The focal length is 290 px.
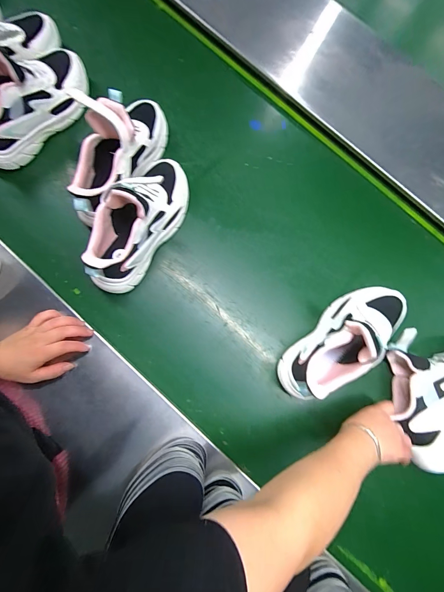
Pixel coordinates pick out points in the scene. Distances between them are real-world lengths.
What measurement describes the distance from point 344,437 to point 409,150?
52.5 cm

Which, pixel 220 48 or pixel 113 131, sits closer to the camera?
pixel 113 131

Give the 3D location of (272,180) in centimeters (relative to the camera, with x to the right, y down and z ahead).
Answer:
(9.7, -22.0, 55.1)

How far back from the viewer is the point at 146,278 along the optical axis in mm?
508

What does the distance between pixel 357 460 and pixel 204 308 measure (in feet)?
1.000

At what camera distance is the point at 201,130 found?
0.557 metres

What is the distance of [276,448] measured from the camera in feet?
1.529

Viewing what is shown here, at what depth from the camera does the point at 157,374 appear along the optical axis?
18.74 inches

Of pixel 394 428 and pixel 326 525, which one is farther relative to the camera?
pixel 394 428

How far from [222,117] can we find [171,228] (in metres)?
0.259

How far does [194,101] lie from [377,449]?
0.668 m

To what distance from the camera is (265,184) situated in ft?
1.802

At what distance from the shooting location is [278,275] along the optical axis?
1.702ft

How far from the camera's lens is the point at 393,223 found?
1.769 ft

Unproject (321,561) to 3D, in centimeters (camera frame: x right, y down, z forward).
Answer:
(14.3, 37.9, 41.2)

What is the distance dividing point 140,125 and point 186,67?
0.208 metres

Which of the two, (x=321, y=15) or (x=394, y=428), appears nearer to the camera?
(x=394, y=428)

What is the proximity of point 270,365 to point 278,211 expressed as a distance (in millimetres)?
283

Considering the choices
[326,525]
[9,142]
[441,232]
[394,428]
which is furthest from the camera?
[441,232]

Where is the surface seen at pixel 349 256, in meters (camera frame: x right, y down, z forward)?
(0.235, -0.074, 0.533)

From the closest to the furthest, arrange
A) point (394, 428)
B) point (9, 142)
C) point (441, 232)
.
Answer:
point (394, 428) < point (9, 142) < point (441, 232)

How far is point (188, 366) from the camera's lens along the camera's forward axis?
486 millimetres

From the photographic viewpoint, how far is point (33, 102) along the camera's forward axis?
47.1cm
